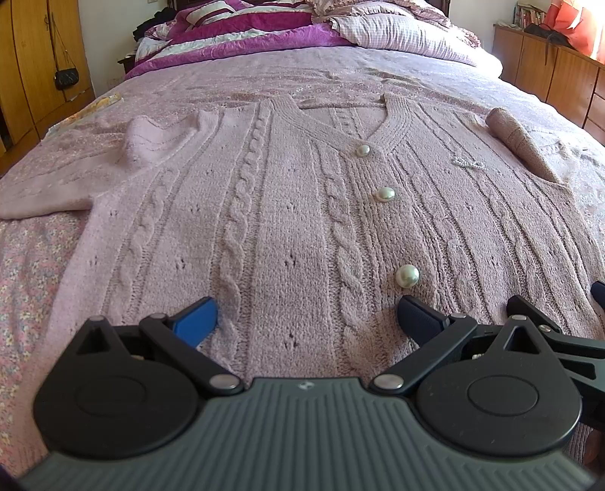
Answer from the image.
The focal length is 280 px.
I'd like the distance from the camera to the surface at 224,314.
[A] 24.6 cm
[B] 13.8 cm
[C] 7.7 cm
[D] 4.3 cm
[B] 13.8 cm
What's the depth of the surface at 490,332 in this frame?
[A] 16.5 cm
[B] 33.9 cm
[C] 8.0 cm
[C] 8.0 cm
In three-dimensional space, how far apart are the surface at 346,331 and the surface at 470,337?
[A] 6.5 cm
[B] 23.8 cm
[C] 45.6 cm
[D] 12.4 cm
[A] 6.5 cm
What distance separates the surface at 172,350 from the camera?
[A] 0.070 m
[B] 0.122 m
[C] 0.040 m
[A] 0.070 m
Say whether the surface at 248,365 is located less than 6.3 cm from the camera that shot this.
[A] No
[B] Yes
[A] No
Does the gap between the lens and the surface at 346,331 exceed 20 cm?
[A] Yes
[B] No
[B] No
